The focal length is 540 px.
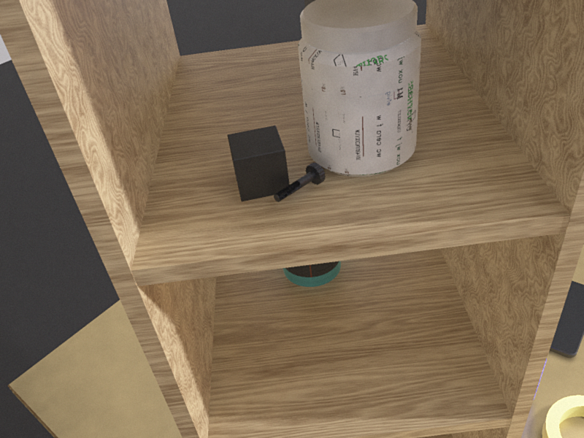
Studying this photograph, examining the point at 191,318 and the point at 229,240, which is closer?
the point at 229,240

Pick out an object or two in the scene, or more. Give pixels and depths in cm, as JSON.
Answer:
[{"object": "cube", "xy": [258, 162], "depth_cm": 33.6}, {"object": "bolt", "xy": [311, 176], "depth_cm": 35.1}, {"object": "jar", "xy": [360, 83], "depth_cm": 31.1}]

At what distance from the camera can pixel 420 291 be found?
56.4cm

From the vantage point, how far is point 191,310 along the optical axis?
0.46 m

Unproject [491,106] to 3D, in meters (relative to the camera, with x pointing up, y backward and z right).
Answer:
(0.084, -0.407, 0.150)

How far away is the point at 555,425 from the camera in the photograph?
65.2 centimetres

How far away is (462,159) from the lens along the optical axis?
0.36 metres

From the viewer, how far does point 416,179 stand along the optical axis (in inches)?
13.84

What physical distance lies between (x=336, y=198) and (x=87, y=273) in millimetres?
2275

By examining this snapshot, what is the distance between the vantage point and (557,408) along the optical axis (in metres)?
0.67

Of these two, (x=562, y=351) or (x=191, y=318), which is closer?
(x=191, y=318)

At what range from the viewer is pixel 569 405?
670 mm

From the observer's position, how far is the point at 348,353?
513 mm

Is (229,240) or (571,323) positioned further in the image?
(571,323)

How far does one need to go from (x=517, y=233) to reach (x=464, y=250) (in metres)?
0.21

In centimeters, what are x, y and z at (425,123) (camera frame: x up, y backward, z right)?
(7.2, -40.5, 10.0)

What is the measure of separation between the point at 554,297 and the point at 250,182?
0.697ft

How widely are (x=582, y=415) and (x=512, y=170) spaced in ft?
1.60
